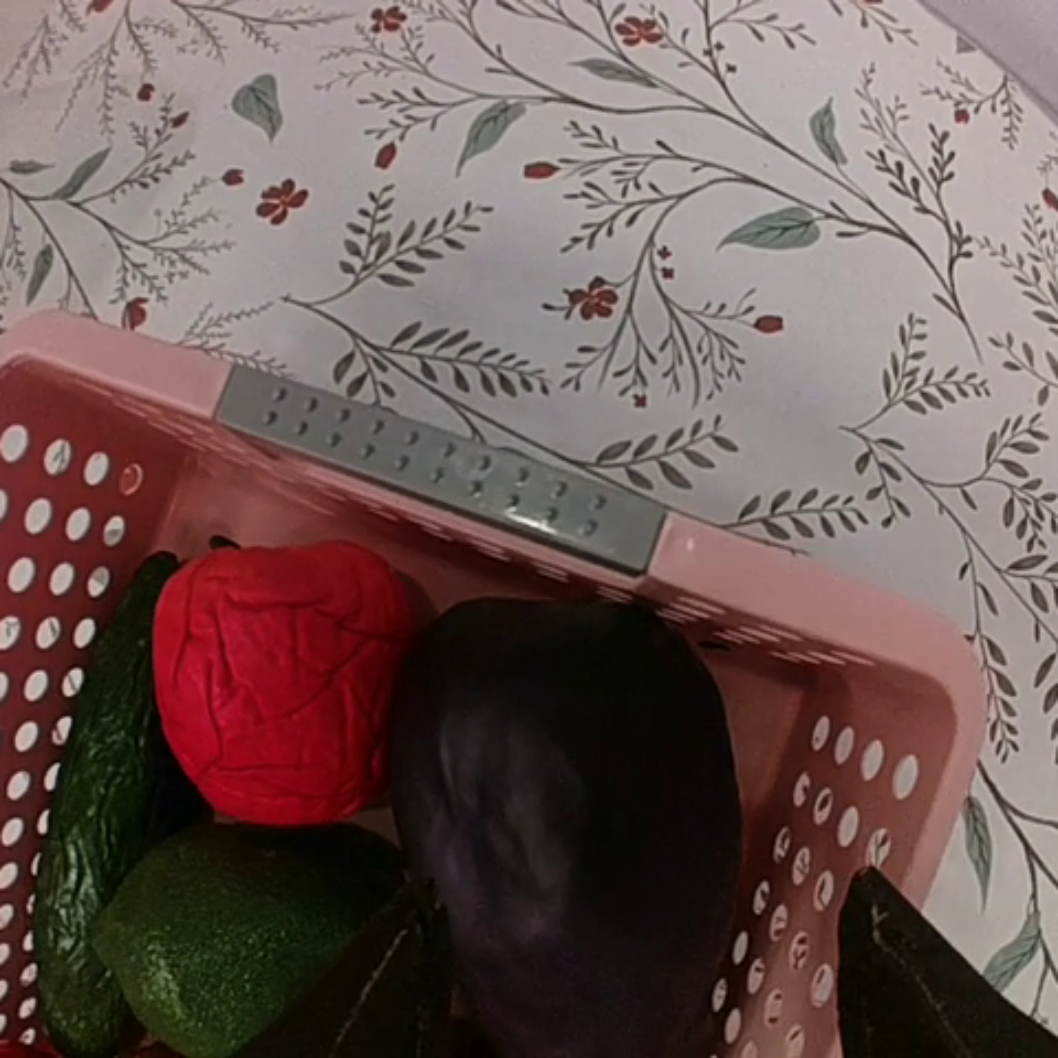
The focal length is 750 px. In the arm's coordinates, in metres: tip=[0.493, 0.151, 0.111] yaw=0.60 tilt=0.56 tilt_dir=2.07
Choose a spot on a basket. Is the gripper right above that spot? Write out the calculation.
Basket: pixel (115, 446)
Going straight down, the gripper lands at: (629, 842)
Error right in the picture ~ -0.119 m
Error up in the picture ~ 0.079 m
Picture right, in the arm's axes = (cos(yaw), sin(yaw)) = (cos(0.60), sin(0.60)) = (0.825, 0.565)
Picture up, in the arm's axes = (-sin(yaw), cos(yaw)) = (-0.565, 0.825)
Move = error right * picture right + error up * picture up = -0.119 * (0.825, 0.565) + 0.079 * (-0.565, 0.825) = (-0.143, -0.002) m
New position = tip + move = (0.493, 0.151) + (-0.143, -0.002) = (0.350, 0.149) m
Length of the move = sqrt((-0.143)**2 + (-0.002)**2) = 0.143 m
Lined up (within 0.02 m)? 0.143 >= 0.02, so no
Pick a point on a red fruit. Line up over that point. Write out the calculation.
Red fruit: pixel (278, 640)
Going straight down, the gripper lands at: (629, 842)
Error right in the picture ~ -0.065 m
Error up in the picture ~ 0.036 m
Picture right, in the arm's axes = (cos(yaw), sin(yaw)) = (cos(0.60), sin(0.60)) = (0.825, 0.565)
Picture up, in the arm's axes = (-sin(yaw), cos(yaw)) = (-0.565, 0.825)
Move = error right * picture right + error up * picture up = -0.065 * (0.825, 0.565) + 0.036 * (-0.565, 0.825) = (-0.074, -0.007) m
New position = tip + move = (0.493, 0.151) + (-0.074, -0.007) = (0.419, 0.144) m
Length of the move = sqrt((-0.074)**2 + (-0.007)**2) = 0.074 m
Lined up before the move (within 0.02 m)? 0.074 >= 0.02, so no
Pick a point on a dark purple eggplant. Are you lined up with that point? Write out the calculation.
Dark purple eggplant: pixel (567, 799)
Going straight down, the gripper lands at: (629, 842)
Error right in the picture ~ -0.010 m
Error up in the picture ~ 0.008 m
Picture right, in the arm's axes = (cos(yaw), sin(yaw)) = (cos(0.60), sin(0.60)) = (0.825, 0.565)
Picture up, in the arm's axes = (-sin(yaw), cos(yaw)) = (-0.565, 0.825)
Move = error right * picture right + error up * picture up = -0.010 * (0.825, 0.565) + 0.008 * (-0.565, 0.825) = (-0.013, 0.001) m
New position = tip + move = (0.493, 0.151) + (-0.013, 0.001) = (0.480, 0.152) m
Length of the move = sqrt((-0.013)**2 + 0.001**2) = 0.013 m
Lined up (within 0.02 m)? 0.013 < 0.02, so yes
